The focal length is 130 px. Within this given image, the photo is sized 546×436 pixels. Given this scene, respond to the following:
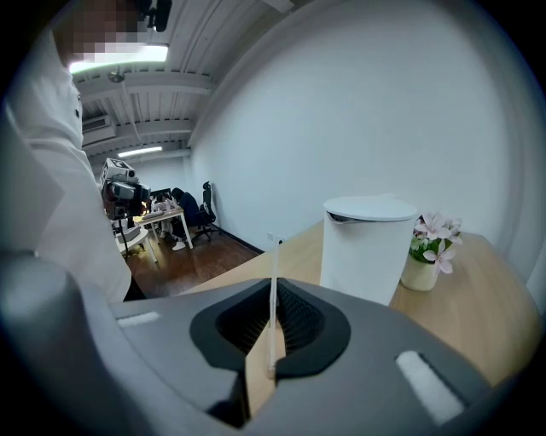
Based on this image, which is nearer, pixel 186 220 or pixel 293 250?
pixel 293 250

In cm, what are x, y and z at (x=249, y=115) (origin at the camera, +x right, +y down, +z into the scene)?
(-28.2, -115.6, 124.3)

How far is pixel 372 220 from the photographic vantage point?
114 millimetres

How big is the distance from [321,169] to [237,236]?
1.813 metres

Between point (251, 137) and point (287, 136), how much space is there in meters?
0.536

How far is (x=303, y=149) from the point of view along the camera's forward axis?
0.919 meters

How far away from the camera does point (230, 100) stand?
1.422m

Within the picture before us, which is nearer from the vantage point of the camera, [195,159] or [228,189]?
[228,189]

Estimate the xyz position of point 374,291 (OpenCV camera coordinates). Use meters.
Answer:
(0.131, 0.099, 0.129)

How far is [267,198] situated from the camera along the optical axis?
1380 millimetres

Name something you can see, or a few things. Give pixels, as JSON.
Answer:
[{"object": "card", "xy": [274, 280]}]

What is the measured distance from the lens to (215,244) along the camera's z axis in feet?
7.478

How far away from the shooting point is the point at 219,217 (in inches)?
105.00

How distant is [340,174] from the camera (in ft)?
2.529

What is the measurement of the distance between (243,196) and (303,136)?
1109mm

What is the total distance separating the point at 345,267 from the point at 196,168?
3.980 m

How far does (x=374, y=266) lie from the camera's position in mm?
122

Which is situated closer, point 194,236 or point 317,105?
point 317,105
